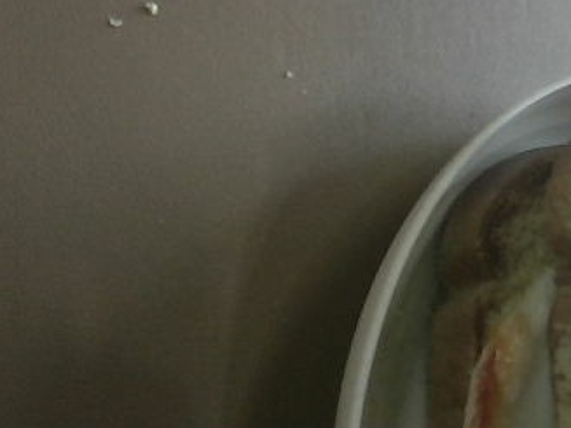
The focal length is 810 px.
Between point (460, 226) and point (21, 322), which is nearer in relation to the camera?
point (21, 322)

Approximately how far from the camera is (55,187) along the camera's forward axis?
0.516ft

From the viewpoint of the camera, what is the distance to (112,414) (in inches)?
6.30

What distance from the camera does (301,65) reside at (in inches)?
7.33

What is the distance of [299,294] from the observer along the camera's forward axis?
0.182m

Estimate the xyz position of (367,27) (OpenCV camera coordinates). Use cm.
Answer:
(2.0, -4.6, 19.6)

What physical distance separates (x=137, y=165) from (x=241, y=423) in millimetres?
58

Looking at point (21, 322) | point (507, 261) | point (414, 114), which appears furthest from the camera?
point (414, 114)

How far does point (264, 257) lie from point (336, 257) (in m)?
0.018

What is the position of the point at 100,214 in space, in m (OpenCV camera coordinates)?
(-0.037, 0.000, 0.161)

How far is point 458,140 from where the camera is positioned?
20.7 centimetres

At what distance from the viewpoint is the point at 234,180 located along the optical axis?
0.176 metres

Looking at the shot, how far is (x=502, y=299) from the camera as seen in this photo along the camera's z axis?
6.92 inches

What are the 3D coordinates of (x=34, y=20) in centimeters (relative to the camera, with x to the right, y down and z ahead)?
(-4.9, -3.8, 15.7)

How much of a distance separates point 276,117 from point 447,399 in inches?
2.88

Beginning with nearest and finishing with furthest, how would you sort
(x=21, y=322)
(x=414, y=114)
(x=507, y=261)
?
1. (x=21, y=322)
2. (x=507, y=261)
3. (x=414, y=114)

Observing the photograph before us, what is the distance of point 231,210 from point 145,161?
0.071ft

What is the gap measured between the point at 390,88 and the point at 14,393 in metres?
0.109

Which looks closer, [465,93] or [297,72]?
[297,72]

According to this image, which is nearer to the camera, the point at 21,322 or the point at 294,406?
the point at 21,322

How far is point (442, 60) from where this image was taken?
207 mm

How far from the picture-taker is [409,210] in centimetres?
19.8
